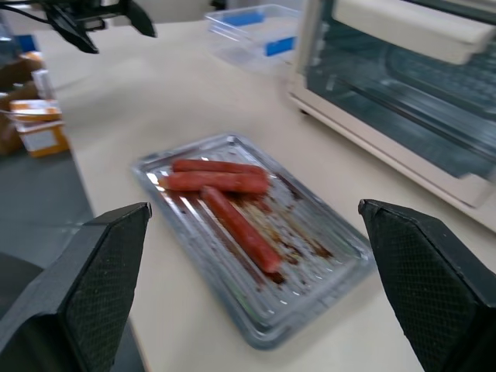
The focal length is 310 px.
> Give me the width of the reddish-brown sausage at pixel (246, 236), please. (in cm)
2 cm
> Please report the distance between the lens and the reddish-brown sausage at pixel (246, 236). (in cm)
26 cm
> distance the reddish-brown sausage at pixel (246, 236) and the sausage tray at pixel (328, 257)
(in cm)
8 cm
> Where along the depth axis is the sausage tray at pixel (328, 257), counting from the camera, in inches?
11 in
